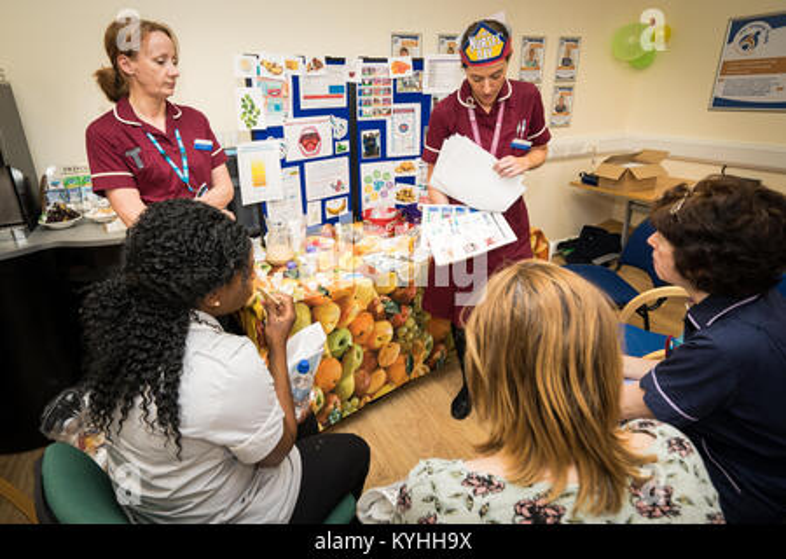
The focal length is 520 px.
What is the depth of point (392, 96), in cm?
244.7
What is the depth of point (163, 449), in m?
1.114
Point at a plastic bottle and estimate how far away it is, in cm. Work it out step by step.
Position in the image: (301, 386)
Opposite edges: (299, 416), (304, 360)
Span in pixels = sqrt((304 - 299)^2 + (416 - 360)^2) = 56 px
Real span: about 18.4 cm
Distance = focal length * real span / span in pixels = 520 * 18.4 / 56 = 170.9 cm
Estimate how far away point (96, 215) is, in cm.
232.8
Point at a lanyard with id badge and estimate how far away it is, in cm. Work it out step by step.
Position in the image: (182, 161)
Opposite edges: (149, 133), (203, 194)
Span in pixels = sqrt((203 - 149)^2 + (194 - 133)^2) = 81 px
Real span: about 28.8 cm
Distance = focal length * real span / span in pixels = 520 * 28.8 / 81 = 184.9 cm
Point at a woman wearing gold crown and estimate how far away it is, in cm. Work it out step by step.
Position in the image: (496, 135)
Opposite edges: (458, 418), (500, 23)
Span in pixels = sqrt((500 - 458)^2 + (418 - 23)^2) = 397 px
Real span: about 160.0 cm
Distance = focal length * real span / span in pixels = 520 * 160.0 / 397 = 209.6 cm
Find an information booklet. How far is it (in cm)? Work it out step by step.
Position in the image: (461, 233)
Opposite edges: (421, 231), (514, 234)
Span in pixels = sqrt((514 - 421)^2 + (234 - 231)^2) = 93 px
Real span: about 36.9 cm
Distance = focal length * real span / span in pixels = 520 * 36.9 / 93 = 206.3 cm
